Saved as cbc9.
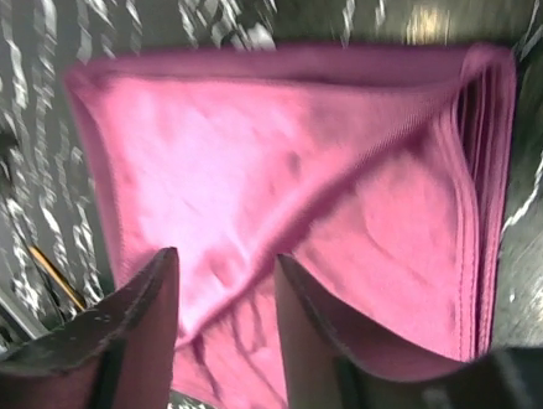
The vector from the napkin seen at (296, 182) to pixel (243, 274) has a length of 3 inches.
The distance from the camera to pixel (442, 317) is 8 inches.
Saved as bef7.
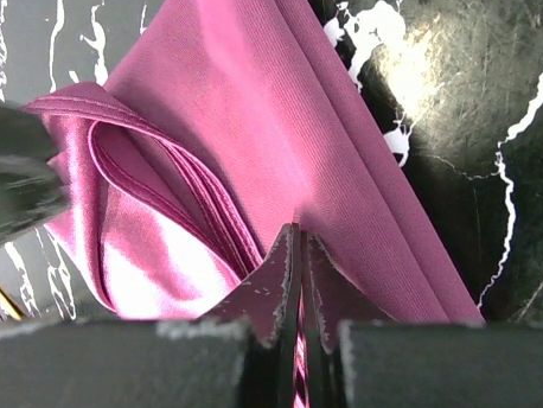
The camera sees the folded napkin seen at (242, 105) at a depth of 5 inches.
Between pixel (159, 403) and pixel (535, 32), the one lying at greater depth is pixel (535, 32).
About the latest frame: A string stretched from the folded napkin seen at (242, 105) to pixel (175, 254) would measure 3 inches.
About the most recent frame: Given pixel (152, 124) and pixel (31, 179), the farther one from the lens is pixel (152, 124).
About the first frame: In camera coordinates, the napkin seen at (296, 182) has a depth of 9 inches.
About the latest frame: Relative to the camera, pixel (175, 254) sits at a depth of 7 inches.
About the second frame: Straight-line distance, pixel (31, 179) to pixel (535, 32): 5 inches.
